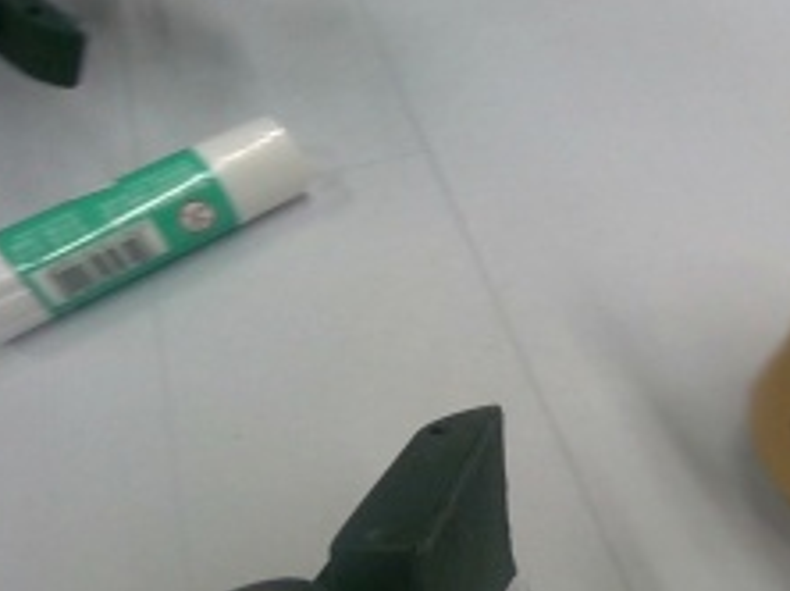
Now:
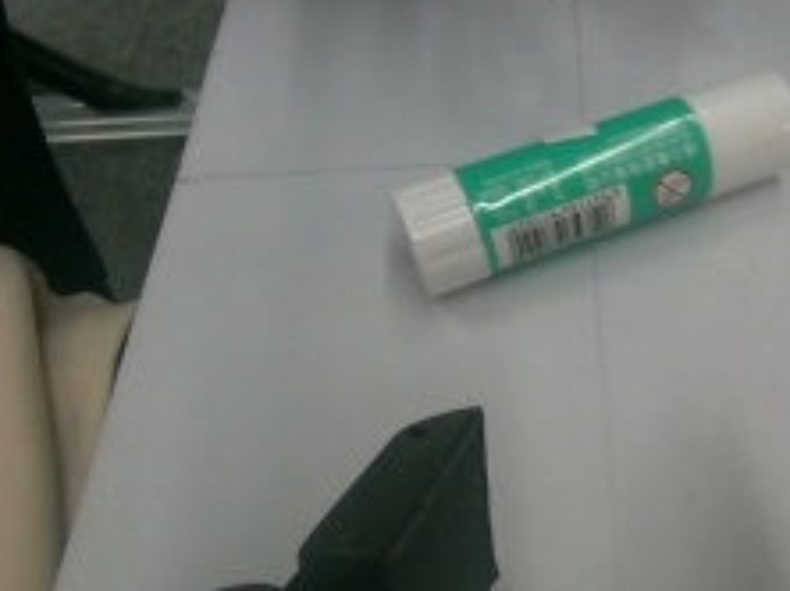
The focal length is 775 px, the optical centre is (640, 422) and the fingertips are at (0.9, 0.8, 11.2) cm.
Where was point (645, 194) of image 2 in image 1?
[171, 224]
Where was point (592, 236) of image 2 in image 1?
[143, 266]
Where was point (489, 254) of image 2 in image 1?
[36, 295]
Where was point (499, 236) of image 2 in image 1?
[40, 278]
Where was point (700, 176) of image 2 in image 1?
[219, 202]
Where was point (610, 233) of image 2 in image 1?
[162, 261]
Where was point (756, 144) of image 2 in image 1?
[262, 171]
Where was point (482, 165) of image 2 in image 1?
[15, 228]
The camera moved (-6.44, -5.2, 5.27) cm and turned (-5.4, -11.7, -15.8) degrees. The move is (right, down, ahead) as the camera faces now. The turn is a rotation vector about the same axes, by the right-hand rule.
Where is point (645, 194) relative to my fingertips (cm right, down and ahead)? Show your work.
Match in image 1: (171, 224)
Lens distortion: small
Corrected for the turn = (171, 224) rotated by (5.4, 11.7, 15.8) degrees = (427, 71)
Parallax in x = 427 − 645 = -218 px
Pixels from centre = 427 − 640 = -213 px
Depth = (focal length × move right − pixels from centre × move ahead) ÷ parallax = (775 × (-6.44) − (-213) × 5.27) ÷ (-218) = (-4991 − (-1122.51)) ÷ (-218) = -3868.49 ÷ (-218) = 17.7 cm
Right of the camera = (x − centre x) × depth ÷ focal length = (645 − 640) × 17.7 ÷ 775 = 0.1 cm
Down from the camera = (y − centre y) × depth ÷ focal length = (194 − 422) × 17.7 ÷ 775 = -5.2 cm
Offset = (right, down, depth) − fingertips = (0.1, -5.2, 17.7) − (0.9, 0.8, 11.2) = (-0.8, -6.0, 6.5) cm
Between the fingers? no
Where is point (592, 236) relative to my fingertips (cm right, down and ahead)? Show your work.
Match in image 1: (143, 266)
Lens distortion: small
Corrected for the turn = (143, 266) rotated by (5.4, 11.7, 15.8) degrees = (395, 106)
Parallax in x = 395 − 592 = -197 px
Pixels from centre = 395 − 640 = -245 px
Depth = (focal length × move right − pixels from centre × move ahead) ÷ parallax = (775 × (-6.44) − (-245) × 5.27) ÷ (-197) = (-4991 − (-1291.15)) ÷ (-197) = -3699.85 ÷ (-197) = 18.8 cm
Right of the camera = (x − centre x) × depth ÷ focal length = (592 − 640) × 18.8 ÷ 775 = -1.2 cm
Down from the camera = (y − centre y) × depth ÷ focal length = (236 − 422) × 18.8 ÷ 775 = -4.5 cm
Offset = (right, down, depth) − fingertips = (-1.2, -4.5, 18.8) − (0.9, 0.8, 11.2) = (-2.1, -5.3, 7.6) cm
Between the fingers? no
